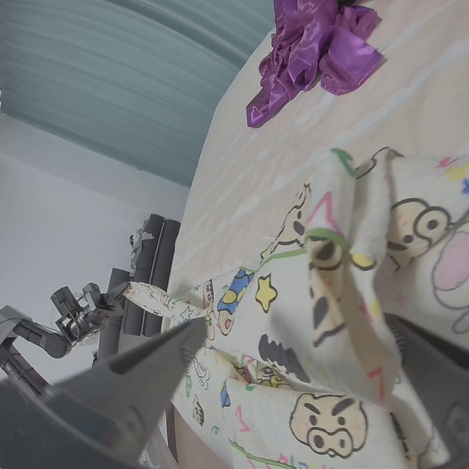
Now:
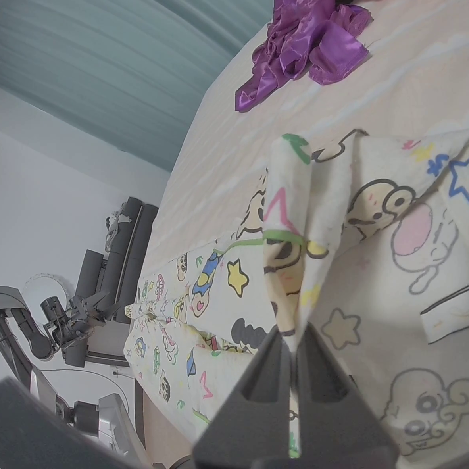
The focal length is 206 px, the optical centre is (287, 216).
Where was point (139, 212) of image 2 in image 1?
[162, 229]
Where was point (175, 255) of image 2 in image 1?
[200, 277]
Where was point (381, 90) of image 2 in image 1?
[403, 98]
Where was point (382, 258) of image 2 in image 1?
[422, 293]
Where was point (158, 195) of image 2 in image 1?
[179, 213]
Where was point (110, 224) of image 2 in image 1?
[134, 242]
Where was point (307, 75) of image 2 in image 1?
[319, 85]
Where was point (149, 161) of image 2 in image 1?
[167, 178]
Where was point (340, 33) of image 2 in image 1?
[349, 38]
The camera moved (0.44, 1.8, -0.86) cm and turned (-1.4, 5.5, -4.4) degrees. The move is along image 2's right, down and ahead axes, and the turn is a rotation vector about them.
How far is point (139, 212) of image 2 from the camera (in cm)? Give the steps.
In image 1: (162, 229)
Lens distortion: too large to triangulate
Depth ≈ 182.5 cm
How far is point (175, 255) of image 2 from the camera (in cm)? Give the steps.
In image 1: (200, 277)
Lens distortion: too large to triangulate
Depth ≈ 33.9 cm
